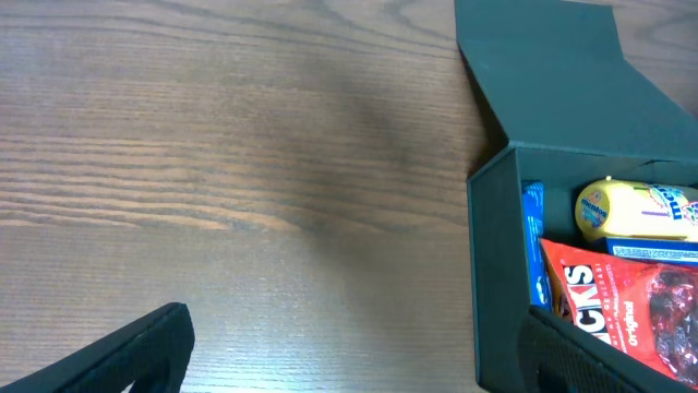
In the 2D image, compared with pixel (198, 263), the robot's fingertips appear lower.
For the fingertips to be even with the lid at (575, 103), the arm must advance 25.8 centimetres.
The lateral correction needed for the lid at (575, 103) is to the right.
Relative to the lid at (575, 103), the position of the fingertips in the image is lower.
